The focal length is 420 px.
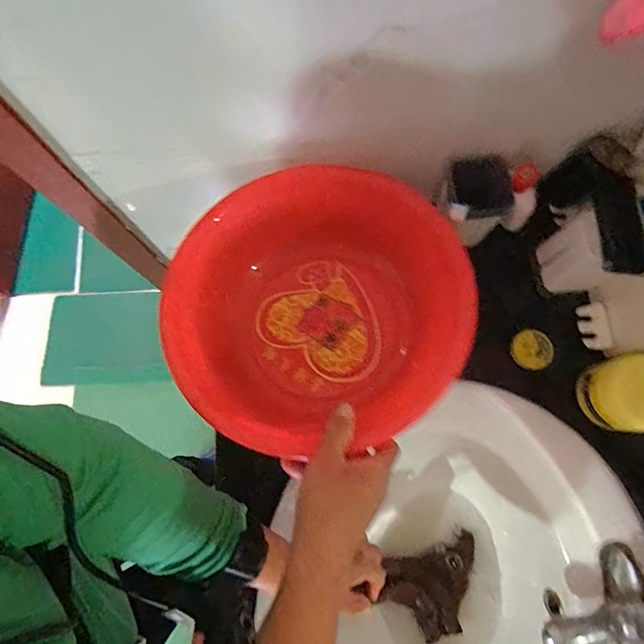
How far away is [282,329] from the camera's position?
1.581ft

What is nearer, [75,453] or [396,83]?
[75,453]

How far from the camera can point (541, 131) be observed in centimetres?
46.4

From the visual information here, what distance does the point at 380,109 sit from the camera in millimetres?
407

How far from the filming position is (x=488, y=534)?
1.882 feet

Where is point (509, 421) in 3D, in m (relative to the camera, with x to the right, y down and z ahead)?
(0.236, 0.126, 0.527)

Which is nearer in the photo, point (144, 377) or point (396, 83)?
point (396, 83)

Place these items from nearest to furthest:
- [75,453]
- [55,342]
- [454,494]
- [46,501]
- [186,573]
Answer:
[46,501], [75,453], [186,573], [454,494], [55,342]

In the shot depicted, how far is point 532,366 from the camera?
0.520 m

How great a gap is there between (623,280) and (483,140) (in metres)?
0.243

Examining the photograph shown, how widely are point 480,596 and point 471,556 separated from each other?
46 mm

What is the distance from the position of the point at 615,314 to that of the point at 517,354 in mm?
124

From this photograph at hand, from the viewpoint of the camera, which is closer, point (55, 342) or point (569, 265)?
point (569, 265)

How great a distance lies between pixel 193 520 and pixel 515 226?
1.646ft

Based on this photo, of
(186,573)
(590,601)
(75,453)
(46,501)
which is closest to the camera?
(46,501)

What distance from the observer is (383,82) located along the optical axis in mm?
379

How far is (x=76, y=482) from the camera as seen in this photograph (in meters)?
0.283

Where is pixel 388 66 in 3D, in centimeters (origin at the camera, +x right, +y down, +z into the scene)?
(5.8, -22.3, 36.4)

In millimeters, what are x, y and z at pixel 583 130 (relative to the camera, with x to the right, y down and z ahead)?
(291, -213, 465)

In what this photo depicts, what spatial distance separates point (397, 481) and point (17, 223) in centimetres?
132.1

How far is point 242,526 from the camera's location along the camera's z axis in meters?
0.368

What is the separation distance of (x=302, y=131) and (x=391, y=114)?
93 millimetres

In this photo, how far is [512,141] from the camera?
0.474 m
